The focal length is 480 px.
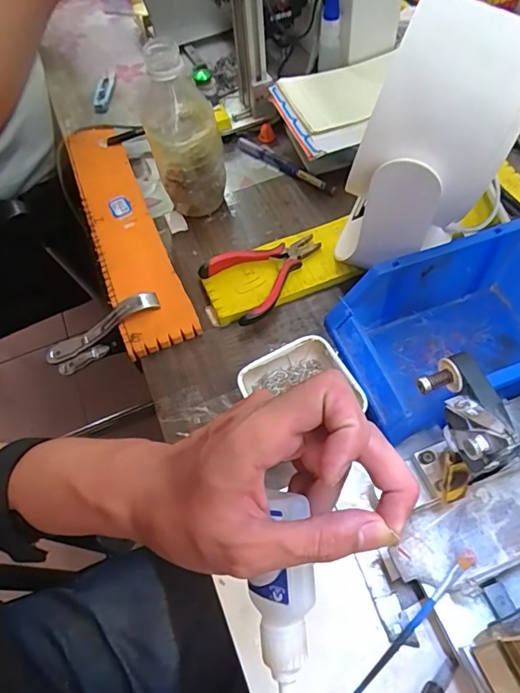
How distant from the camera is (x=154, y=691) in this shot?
1.361 feet

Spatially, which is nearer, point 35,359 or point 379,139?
point 379,139

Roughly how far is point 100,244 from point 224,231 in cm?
13.2

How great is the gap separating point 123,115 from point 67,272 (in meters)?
0.246

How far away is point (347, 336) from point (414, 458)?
0.108m

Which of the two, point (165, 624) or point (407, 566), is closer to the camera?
point (407, 566)

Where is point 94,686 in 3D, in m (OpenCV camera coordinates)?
(-0.141, 0.289, 0.410)

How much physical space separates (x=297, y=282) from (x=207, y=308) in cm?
8.9

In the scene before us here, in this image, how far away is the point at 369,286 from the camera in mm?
375

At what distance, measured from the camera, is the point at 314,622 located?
0.323 meters

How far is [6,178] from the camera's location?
0.663m

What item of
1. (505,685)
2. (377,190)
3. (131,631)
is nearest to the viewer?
(505,685)

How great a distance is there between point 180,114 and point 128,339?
219 mm

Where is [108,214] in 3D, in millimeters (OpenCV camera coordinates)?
(-165, -144, 526)

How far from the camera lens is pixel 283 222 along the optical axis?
1.688 ft

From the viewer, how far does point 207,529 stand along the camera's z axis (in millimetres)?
200

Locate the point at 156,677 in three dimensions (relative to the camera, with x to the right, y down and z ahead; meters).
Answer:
(-0.089, 0.285, 0.416)

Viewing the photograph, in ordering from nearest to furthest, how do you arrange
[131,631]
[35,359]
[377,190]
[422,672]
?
[422,672]
[377,190]
[131,631]
[35,359]

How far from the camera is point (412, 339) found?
1.388ft

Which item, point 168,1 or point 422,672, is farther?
point 168,1

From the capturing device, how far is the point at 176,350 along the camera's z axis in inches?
17.34

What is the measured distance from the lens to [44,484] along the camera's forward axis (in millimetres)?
245

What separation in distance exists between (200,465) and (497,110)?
0.278m
